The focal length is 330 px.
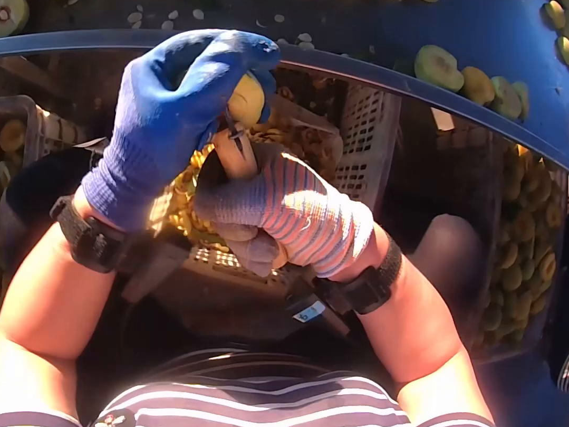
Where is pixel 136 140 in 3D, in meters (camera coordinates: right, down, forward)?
(-0.086, -0.044, 0.174)

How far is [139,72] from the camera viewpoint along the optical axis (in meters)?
0.168

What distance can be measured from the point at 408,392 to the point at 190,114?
0.301m

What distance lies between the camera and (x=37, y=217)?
0.760 feet

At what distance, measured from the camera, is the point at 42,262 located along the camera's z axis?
0.191 m

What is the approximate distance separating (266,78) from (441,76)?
24.2cm

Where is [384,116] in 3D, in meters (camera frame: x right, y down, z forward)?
(0.178, -0.158, 0.518)

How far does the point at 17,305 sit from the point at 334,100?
75.9 cm

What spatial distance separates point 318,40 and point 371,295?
0.274 meters

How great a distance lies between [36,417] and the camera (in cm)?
13.8

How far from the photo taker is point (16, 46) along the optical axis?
0.773 feet

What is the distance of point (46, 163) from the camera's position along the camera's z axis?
26.4 centimetres

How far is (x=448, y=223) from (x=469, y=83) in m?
0.175

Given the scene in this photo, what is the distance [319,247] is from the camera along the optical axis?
230 mm

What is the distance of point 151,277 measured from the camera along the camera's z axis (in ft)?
0.769

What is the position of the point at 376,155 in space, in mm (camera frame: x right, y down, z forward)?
(157, -94, 522)

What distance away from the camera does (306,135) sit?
70.8cm
